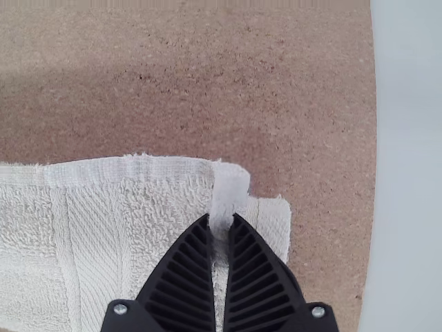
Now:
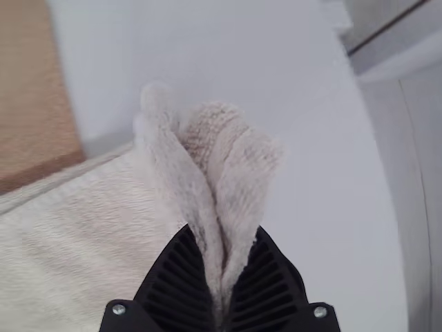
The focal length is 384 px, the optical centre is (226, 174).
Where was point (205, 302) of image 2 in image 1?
on the gripper
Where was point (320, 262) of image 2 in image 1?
out of view
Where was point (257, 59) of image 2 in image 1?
out of view
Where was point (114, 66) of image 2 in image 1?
[410, 57]
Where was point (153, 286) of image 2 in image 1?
on the gripper
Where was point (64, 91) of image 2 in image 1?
[366, 51]
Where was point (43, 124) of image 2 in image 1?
[340, 69]
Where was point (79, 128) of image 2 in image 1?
[374, 93]
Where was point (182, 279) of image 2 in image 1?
on the gripper
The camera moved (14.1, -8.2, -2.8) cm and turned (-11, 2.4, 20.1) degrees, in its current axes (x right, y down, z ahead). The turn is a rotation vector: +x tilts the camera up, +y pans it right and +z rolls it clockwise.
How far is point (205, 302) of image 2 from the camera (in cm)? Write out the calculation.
Match in image 1: it moves with the camera, so can't triangulate
Depth: about 11.3 cm
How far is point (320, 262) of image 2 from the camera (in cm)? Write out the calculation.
Match in image 1: out of view, so can't triangulate
Depth: about 23.6 cm
